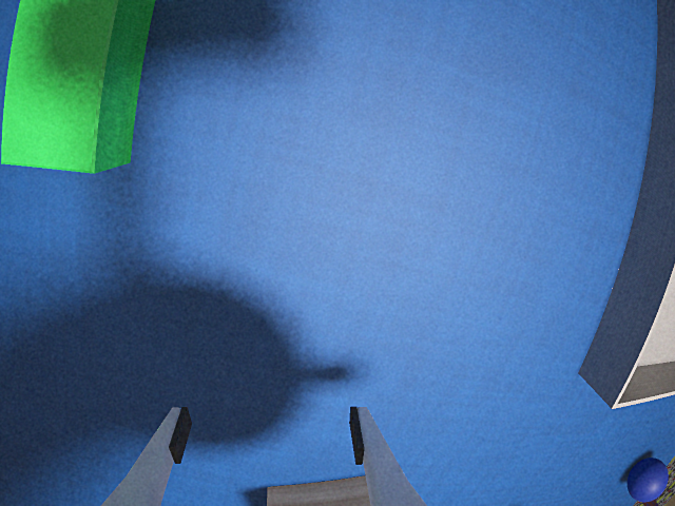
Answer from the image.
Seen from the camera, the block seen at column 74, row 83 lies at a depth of 8.3 cm.
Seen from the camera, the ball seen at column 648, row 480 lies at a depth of 20.4 cm.
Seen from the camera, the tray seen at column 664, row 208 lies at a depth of 12.9 cm.
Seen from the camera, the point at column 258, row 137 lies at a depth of 12.2 cm.
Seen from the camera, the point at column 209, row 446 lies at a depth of 16.5 cm.
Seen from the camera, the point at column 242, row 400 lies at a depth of 15.7 cm.
